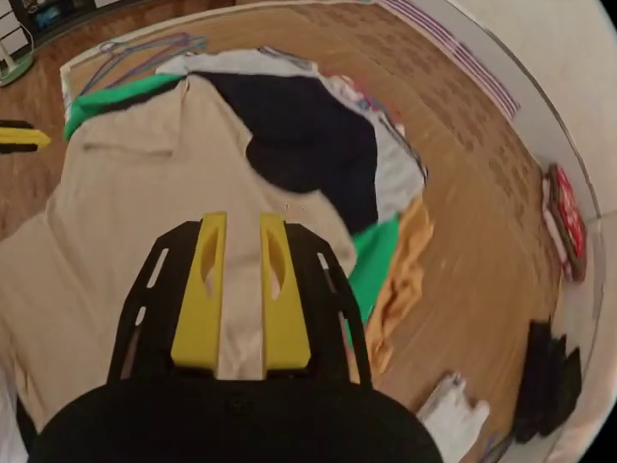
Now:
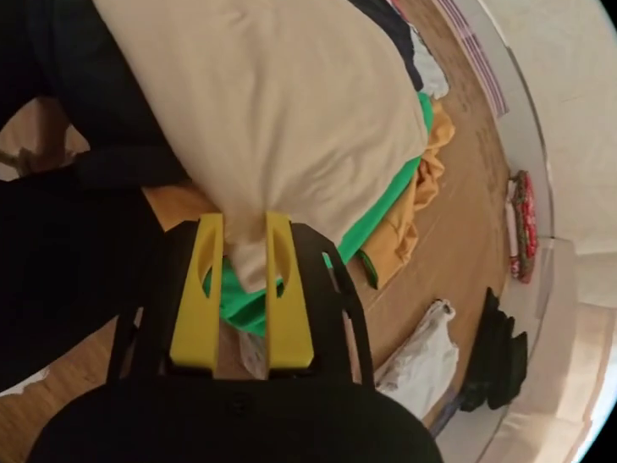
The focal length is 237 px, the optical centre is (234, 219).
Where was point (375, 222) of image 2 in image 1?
hidden
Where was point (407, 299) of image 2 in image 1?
[405, 382]
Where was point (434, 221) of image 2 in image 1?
[434, 302]
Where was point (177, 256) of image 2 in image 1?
on the gripper
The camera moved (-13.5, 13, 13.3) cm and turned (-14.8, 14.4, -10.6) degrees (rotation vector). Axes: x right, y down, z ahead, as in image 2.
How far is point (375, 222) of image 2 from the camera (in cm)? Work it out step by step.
Match in image 1: hidden, so can't triangulate
Estimated depth ≈ 25.3 cm
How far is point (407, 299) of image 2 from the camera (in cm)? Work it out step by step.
Match in image 1: (405, 382)
Lens distortion: too large to triangulate
Estimated depth ≈ 36.4 cm
